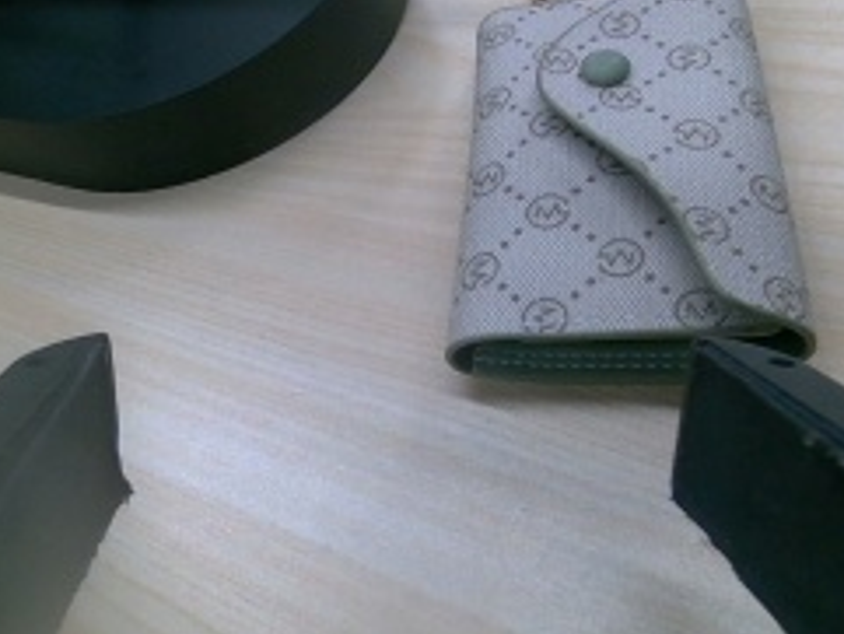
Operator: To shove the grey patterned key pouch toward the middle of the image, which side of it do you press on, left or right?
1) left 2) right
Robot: 2
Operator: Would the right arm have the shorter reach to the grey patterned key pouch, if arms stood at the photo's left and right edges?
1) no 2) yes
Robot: 2
